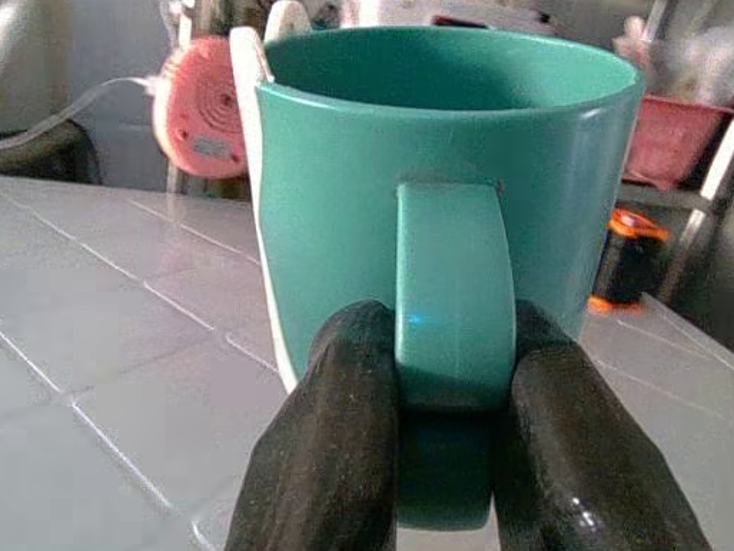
Prompt: How far is point (700, 239) from where the picture was taken? Tell me briefly.
Response: Its depth is about 86.2 cm.

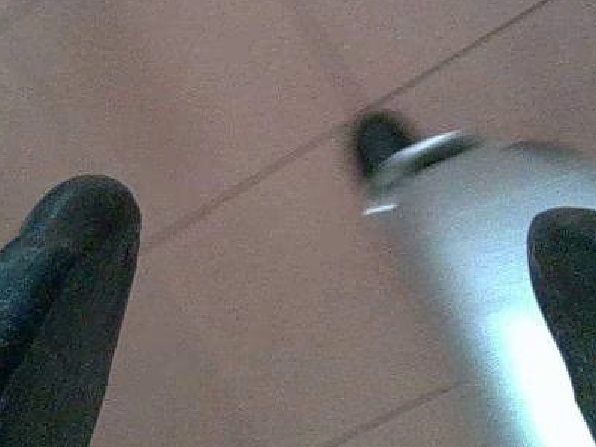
Prompt: How far is point (126, 250) from where the picture was taken? Tell me briefly.
Response: Its depth is about 9.5 cm.

